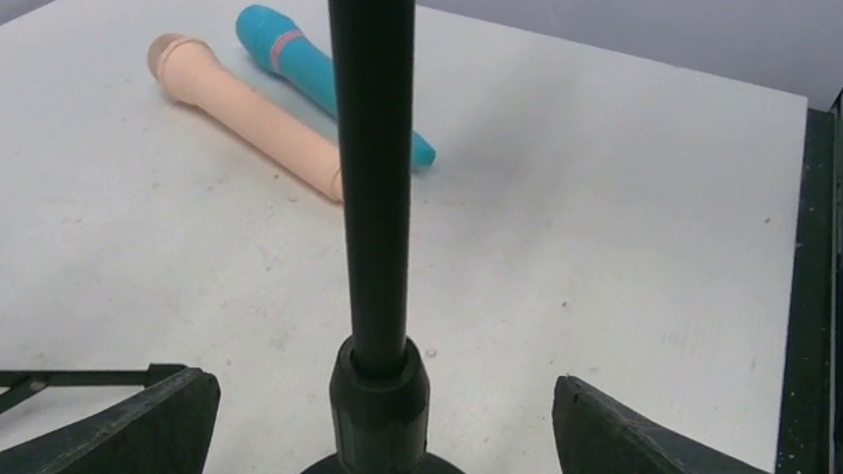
Q: what's the forward distance to the microphone at (277,43) from the fingertips along the approach axis
Answer in cm.
A: 38.9 cm.
Q: what's the forward distance to the beige mic from the fingertips along the approach axis
Answer in cm.
A: 33.1 cm.
Q: How much lateral travel brings the tool tip in line with the beige mic (cm)?
A: Left: 14.9 cm.
Q: In which direction and by how much should the end effector translate sideways to align with the microphone at (277,43) (cm)?
A: Left: 9.9 cm.
